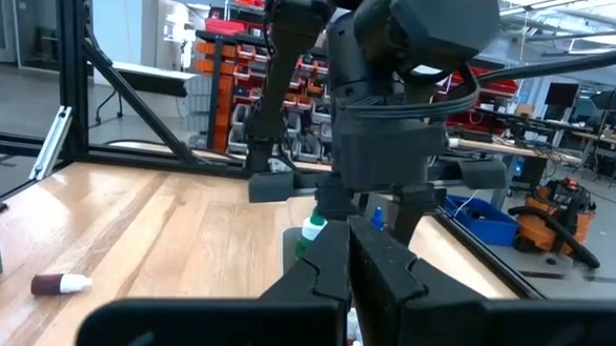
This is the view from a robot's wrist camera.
extra depth of the surface at (596, 12) over the surface at (405, 238) - 13.6 feet
the surface at (167, 24) camera range - 14.7 feet
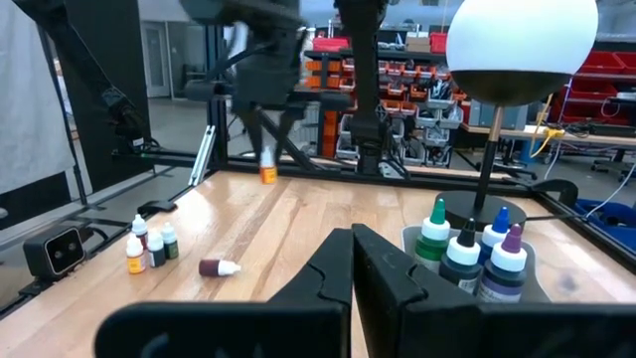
extra depth of the surface at (137, 139) over the surface at (347, 258) - 2.4 feet
the surface at (578, 289) camera range - 1.3 feet
